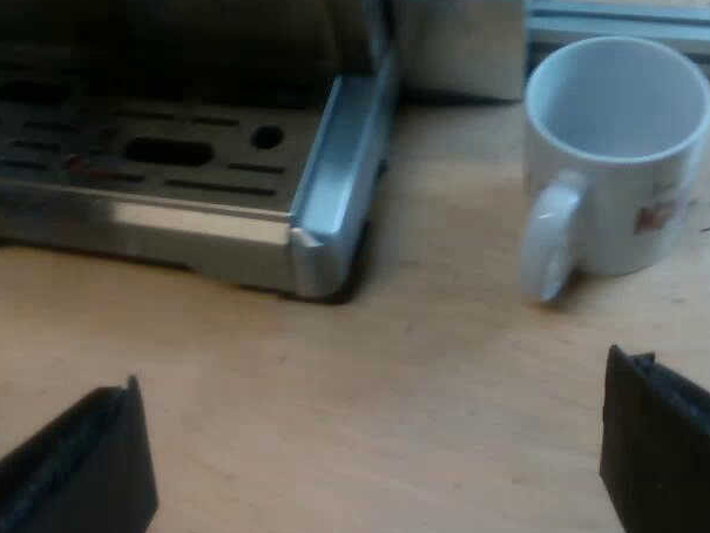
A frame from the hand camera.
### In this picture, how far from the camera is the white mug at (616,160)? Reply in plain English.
In this image, the depth of the white mug at (616,160) is roughly 0.303 metres.

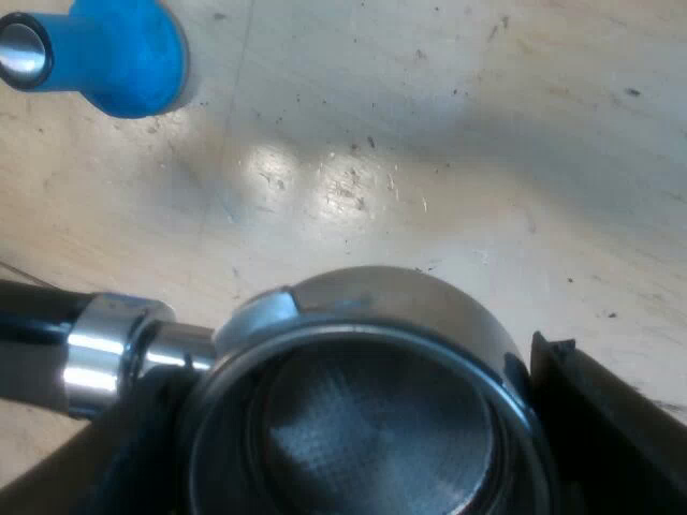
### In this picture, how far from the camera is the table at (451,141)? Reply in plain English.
In this image, the depth of the table at (451,141) is roughly 0.254 metres.

